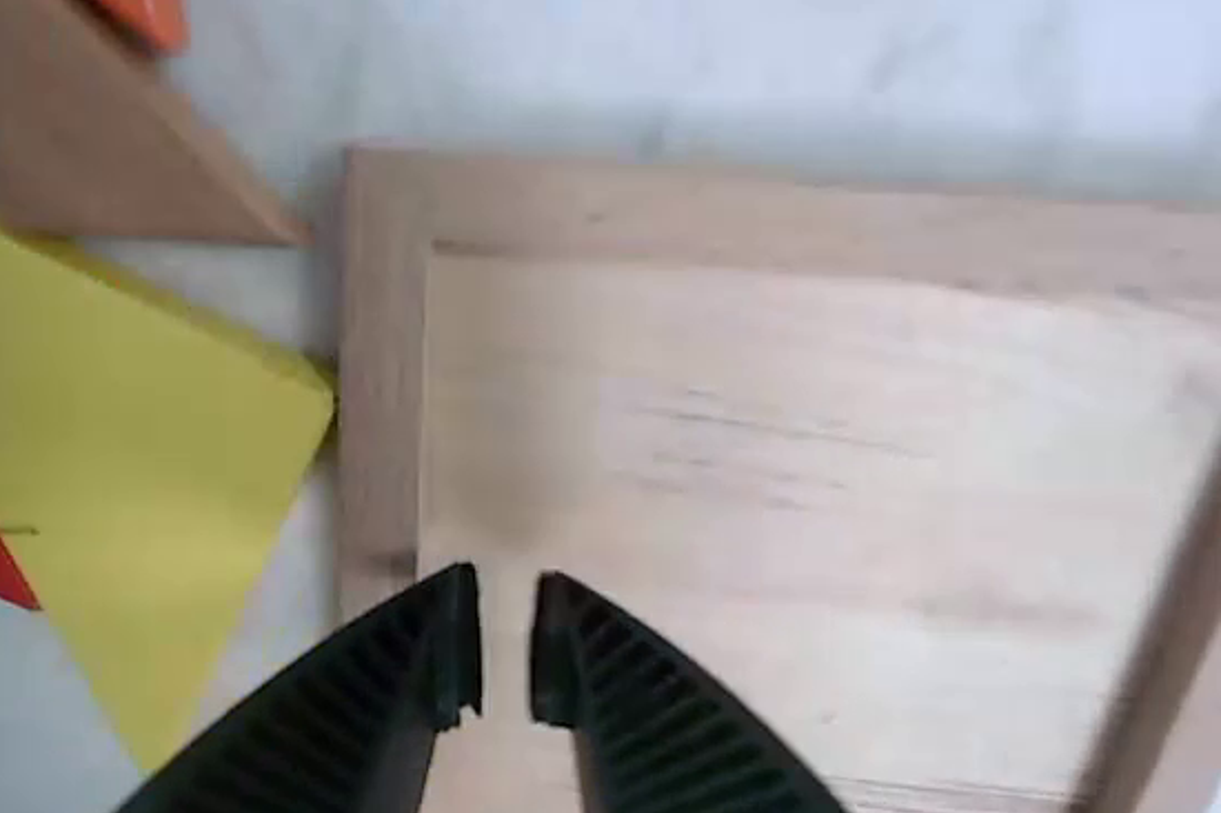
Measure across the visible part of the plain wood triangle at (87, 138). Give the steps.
Real size ≈ 2.8 cm
Edge pixels: (4, 217), (158, 72)
Apparent size = √((158 − 4)² + (217 − 72)²) = 212 px
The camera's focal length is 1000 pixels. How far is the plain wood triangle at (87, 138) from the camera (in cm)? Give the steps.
Depth = focal length × real size / apparent size = 1000 × 2.8 / 212 = 13.2 cm
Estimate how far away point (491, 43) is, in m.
0.12
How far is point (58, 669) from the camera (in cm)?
16.2
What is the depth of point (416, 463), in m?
0.14
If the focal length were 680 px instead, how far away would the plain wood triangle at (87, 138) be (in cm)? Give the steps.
Depth = focal length × real size / apparent size = 680 × 2.8 / 212 = 9.0 cm
